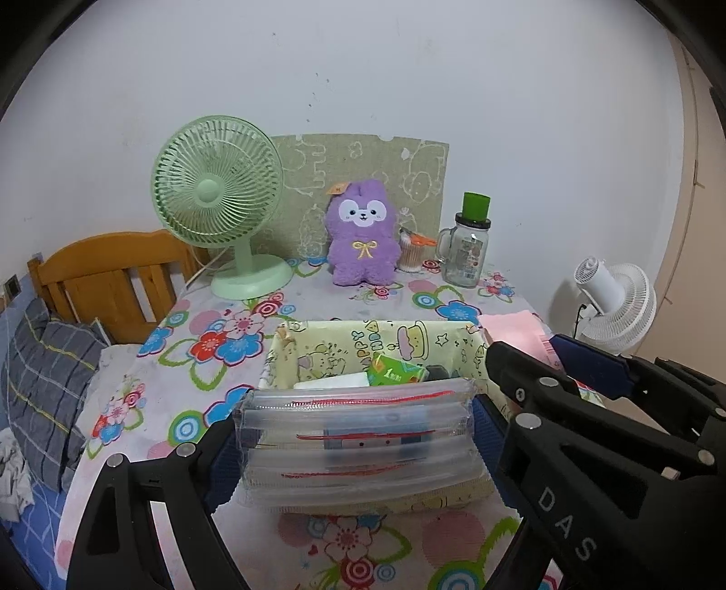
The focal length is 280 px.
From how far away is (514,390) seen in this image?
0.301 ft

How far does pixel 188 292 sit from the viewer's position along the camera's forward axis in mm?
491

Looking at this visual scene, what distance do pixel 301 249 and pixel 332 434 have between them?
1.927 ft

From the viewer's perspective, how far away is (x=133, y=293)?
61.9 centimetres

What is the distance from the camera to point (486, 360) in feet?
0.408

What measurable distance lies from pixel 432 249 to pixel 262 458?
0.543 metres

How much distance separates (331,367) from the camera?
282mm

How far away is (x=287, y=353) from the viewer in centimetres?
25.3

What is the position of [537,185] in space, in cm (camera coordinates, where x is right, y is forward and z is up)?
(43.5, 55.6, 33.6)

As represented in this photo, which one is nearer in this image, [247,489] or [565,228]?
[247,489]

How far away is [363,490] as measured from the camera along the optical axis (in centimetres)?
8.5

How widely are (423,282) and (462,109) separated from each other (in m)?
0.405

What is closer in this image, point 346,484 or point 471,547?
point 346,484

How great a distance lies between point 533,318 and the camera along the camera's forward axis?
0.138 metres

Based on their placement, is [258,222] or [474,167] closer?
[258,222]

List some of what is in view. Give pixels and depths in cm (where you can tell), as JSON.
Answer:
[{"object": "bench", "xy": [218, 336], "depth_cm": 38.8}, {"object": "clear pouch", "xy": [356, 436]}]

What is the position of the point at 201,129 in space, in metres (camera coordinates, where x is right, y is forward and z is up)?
(-0.232, 0.275, 0.264)

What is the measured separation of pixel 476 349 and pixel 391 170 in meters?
0.451
